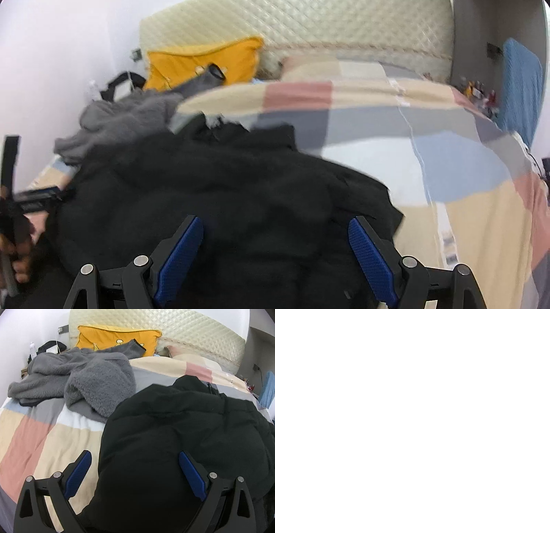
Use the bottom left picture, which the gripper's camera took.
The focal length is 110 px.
The grey fleece garment seen at (84, 379) or the yellow cushion seen at (115, 338), farther from camera?
The yellow cushion
Measure the grey fleece garment seen at (84, 379) to the yellow cushion seen at (115, 338), straight line.
Roughly 62.1 centimetres
In this image, which is closer: the cream quilted headboard seen at (173, 329) or the black puffer jacket seen at (182, 431)?
The black puffer jacket
